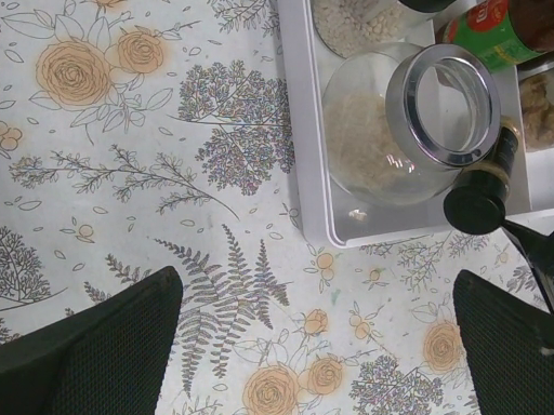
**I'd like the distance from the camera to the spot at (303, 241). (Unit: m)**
0.329

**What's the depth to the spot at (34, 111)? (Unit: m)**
0.280

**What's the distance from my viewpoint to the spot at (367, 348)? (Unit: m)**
0.341

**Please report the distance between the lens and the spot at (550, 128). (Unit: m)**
0.353

